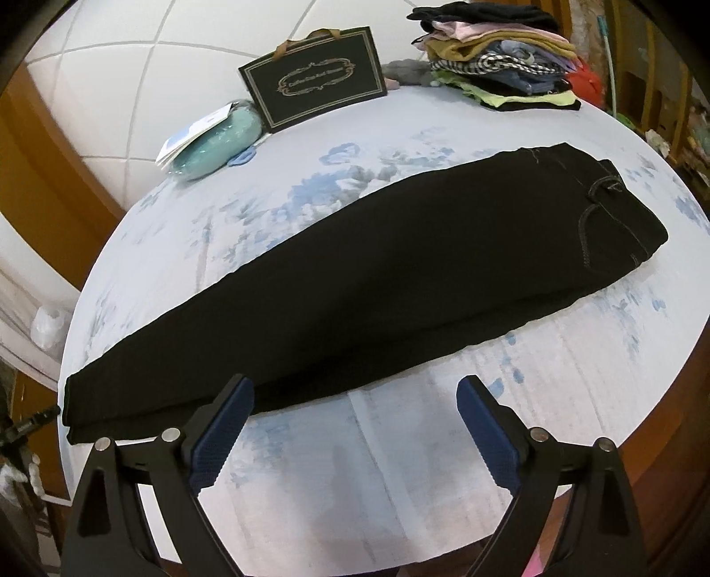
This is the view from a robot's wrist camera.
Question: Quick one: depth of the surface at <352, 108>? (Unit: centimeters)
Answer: 47.1 centimeters

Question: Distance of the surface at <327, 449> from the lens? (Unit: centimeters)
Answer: 16.8 centimeters

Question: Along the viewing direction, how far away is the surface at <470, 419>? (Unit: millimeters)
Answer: 96 millimeters

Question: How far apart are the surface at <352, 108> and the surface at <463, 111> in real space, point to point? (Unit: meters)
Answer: 0.233 meters

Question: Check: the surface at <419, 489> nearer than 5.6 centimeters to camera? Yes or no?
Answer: no

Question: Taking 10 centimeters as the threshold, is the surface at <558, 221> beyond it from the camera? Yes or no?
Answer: yes

